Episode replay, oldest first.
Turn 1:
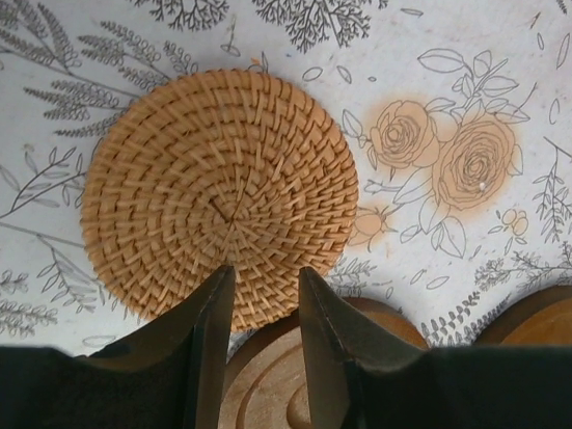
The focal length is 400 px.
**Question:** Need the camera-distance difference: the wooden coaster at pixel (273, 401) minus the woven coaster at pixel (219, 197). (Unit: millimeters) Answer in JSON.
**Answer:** {"answer_mm": 38}

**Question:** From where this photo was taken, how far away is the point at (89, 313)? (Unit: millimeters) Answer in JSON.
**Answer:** {"answer_mm": 145}

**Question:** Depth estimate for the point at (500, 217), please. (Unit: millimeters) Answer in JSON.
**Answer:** {"answer_mm": 191}

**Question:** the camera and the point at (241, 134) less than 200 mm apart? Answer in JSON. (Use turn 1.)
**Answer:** {"answer": true}

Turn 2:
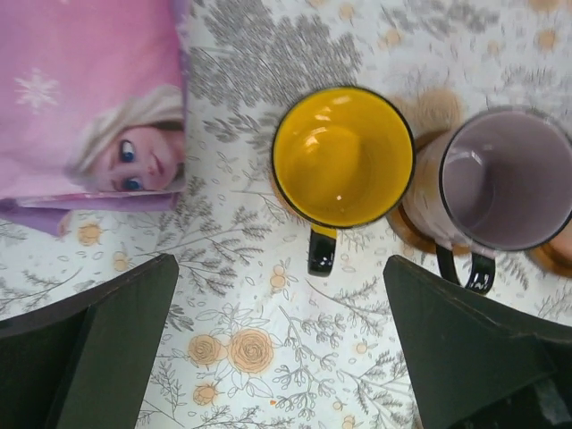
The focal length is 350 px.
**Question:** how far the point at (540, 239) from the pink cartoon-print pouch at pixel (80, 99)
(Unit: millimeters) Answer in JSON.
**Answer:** {"answer_mm": 341}

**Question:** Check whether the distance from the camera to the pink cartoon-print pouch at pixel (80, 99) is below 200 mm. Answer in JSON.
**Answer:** {"answer": false}

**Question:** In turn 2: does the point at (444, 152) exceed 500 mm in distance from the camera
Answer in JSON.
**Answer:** {"answer": false}

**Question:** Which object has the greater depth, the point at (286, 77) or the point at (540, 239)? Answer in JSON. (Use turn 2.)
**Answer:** {"answer": "point at (286, 77)"}

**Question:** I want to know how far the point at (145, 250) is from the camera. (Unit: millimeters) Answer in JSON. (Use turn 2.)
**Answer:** {"answer_mm": 301}

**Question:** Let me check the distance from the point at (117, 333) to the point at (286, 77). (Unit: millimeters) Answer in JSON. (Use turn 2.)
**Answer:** {"answer_mm": 261}

